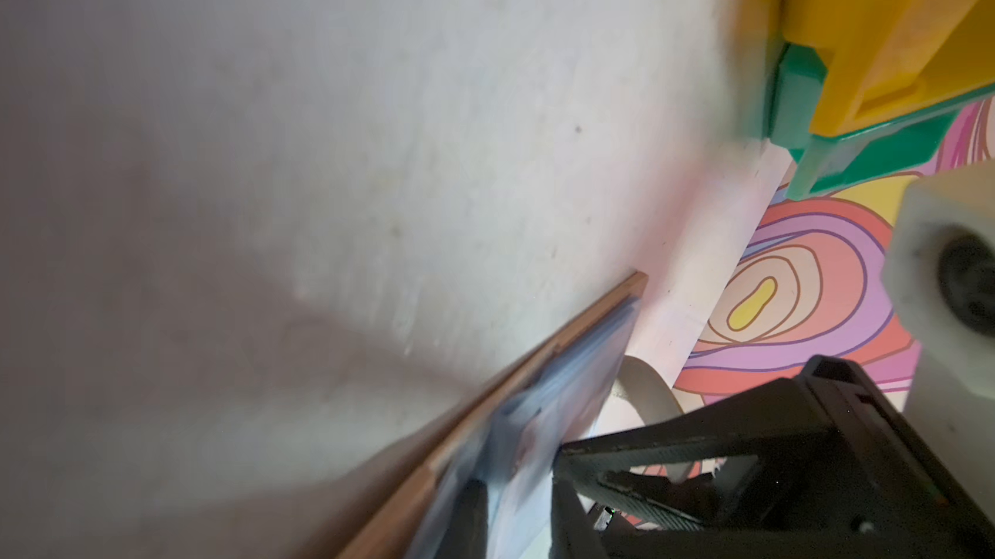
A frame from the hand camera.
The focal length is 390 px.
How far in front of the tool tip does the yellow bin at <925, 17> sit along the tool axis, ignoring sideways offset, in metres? Around 0.044 metres
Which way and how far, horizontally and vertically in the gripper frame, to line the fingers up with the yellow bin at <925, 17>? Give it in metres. Right by 0.093 metres; up by 0.098 metres
